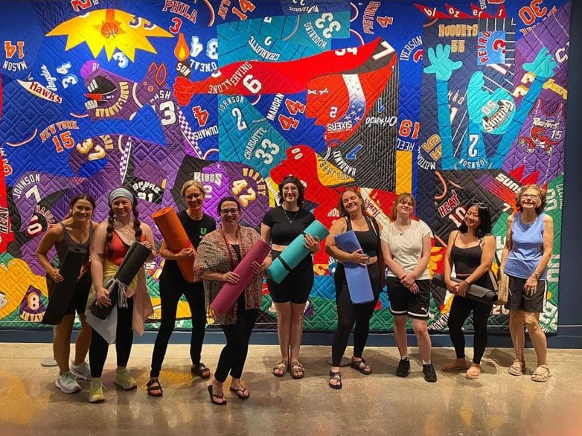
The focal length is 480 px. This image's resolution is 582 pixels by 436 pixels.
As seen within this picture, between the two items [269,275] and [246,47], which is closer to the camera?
[269,275]

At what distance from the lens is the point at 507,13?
13.3ft

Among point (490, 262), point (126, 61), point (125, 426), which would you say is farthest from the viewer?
point (126, 61)

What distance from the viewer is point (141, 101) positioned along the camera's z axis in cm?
414

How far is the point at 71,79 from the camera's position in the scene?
4125 mm

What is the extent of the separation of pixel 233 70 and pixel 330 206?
142cm

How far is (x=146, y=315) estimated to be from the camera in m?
3.28

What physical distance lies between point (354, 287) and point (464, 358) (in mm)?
1176

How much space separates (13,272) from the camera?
4.23 m

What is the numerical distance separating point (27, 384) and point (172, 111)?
237cm

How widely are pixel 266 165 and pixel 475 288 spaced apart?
1935 millimetres

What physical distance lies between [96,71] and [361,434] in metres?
3.50

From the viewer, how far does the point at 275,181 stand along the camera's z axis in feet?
13.7

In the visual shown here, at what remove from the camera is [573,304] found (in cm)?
421

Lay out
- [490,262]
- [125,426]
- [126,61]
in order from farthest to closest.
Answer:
[126,61]
[490,262]
[125,426]

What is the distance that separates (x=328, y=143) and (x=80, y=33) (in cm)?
231

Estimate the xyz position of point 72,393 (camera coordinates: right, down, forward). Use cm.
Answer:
(-148, 119, 327)

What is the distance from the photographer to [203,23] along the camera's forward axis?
4.08 meters

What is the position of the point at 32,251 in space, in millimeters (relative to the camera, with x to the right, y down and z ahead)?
(-2259, 289, 4213)

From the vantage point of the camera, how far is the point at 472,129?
13.5ft

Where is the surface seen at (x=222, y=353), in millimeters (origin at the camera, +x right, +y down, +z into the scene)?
(-433, 858, 3072)

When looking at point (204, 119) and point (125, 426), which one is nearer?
point (125, 426)

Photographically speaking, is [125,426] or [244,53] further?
[244,53]
